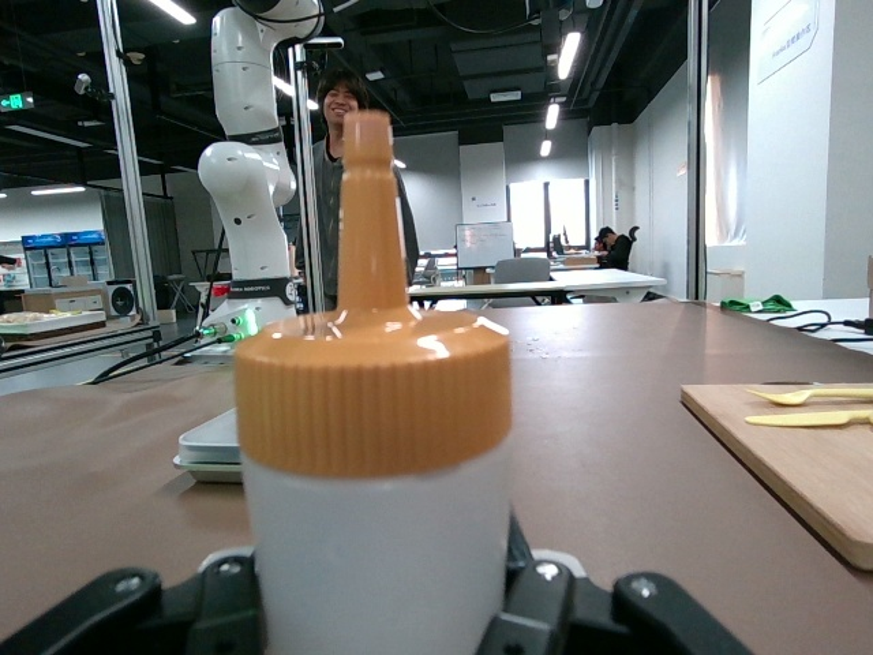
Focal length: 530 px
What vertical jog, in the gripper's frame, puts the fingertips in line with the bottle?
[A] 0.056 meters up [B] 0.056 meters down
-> A
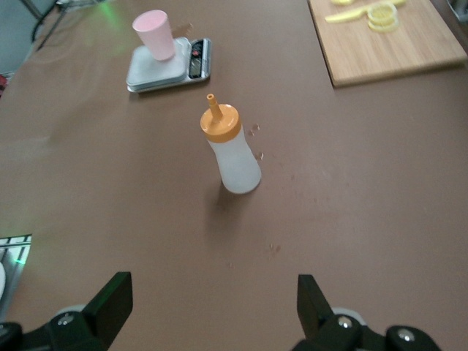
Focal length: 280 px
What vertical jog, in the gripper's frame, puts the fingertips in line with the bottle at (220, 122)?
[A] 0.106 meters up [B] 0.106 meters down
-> A
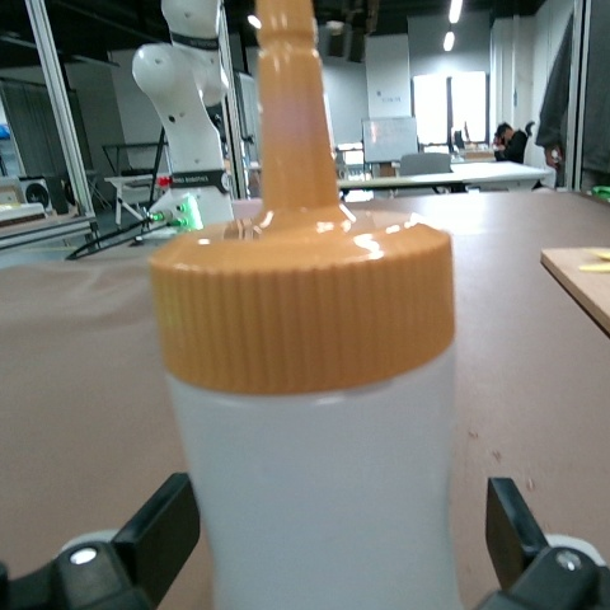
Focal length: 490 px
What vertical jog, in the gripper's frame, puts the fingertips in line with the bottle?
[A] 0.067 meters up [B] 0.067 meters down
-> A
